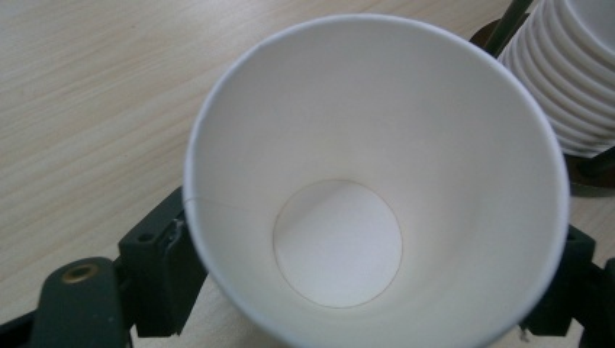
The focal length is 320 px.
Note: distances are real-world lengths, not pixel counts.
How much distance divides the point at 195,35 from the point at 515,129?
174mm

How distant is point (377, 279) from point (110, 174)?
0.126 metres

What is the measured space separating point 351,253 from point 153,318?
0.223 ft

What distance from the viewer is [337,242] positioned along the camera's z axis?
11.6cm

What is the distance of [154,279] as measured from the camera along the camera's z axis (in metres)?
0.064

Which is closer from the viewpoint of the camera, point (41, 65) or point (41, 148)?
point (41, 148)

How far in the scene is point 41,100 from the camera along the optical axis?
0.161m

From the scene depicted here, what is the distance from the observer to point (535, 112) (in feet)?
0.200

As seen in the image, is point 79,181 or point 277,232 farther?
point 79,181

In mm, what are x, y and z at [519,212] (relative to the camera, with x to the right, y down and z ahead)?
(44, 8, 64)

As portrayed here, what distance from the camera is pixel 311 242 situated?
0.116m

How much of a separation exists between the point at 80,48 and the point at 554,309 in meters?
0.233

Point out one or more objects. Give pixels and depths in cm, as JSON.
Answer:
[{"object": "cup", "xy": [377, 180], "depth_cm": 11.6}]

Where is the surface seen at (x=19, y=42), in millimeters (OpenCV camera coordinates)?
(-163, -74, 178)

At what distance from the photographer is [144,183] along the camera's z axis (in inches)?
5.61

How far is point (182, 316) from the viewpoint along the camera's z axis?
2.74 inches

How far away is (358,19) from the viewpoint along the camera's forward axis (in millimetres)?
70

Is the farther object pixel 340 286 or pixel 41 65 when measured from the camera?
pixel 41 65
